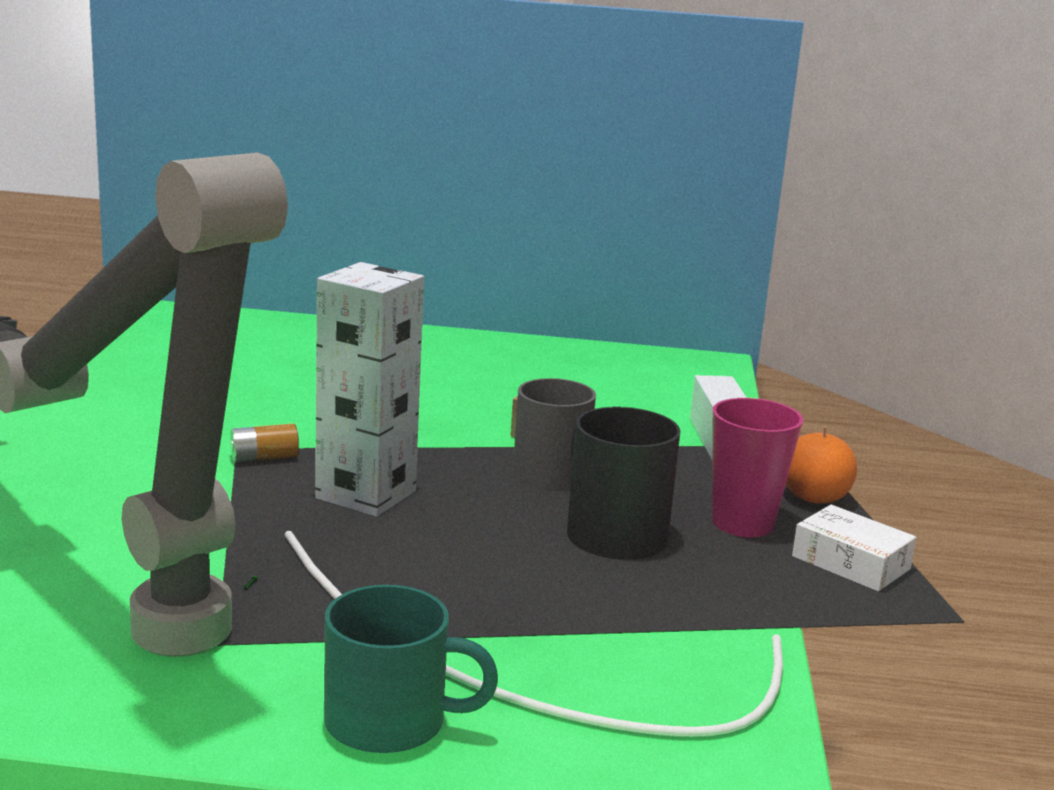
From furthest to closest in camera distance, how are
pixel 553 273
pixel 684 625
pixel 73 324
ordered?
pixel 553 273 → pixel 684 625 → pixel 73 324

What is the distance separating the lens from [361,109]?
1622 millimetres

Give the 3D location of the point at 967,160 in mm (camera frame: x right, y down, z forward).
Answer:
(1200, -640, 3618)

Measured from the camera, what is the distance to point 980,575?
3040 mm

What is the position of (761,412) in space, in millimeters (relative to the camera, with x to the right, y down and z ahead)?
(215, 16, 1220)

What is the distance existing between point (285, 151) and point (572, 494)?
71.4 cm

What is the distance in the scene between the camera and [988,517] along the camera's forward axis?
333.7 cm

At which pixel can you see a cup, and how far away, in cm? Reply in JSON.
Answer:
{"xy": [751, 463], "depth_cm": 116.2}

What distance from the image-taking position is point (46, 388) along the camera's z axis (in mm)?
1026

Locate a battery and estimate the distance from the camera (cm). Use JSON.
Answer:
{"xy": [264, 442], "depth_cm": 126.7}

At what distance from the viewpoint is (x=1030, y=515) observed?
3.36m

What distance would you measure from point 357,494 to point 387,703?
356 millimetres

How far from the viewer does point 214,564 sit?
108.9cm

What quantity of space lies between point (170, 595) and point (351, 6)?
2.870 ft

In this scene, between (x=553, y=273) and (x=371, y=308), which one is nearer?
(x=371, y=308)

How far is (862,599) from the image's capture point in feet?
3.62

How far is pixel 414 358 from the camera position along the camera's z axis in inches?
46.56

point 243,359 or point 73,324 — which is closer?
point 73,324

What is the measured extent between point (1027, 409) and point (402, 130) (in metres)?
2.52
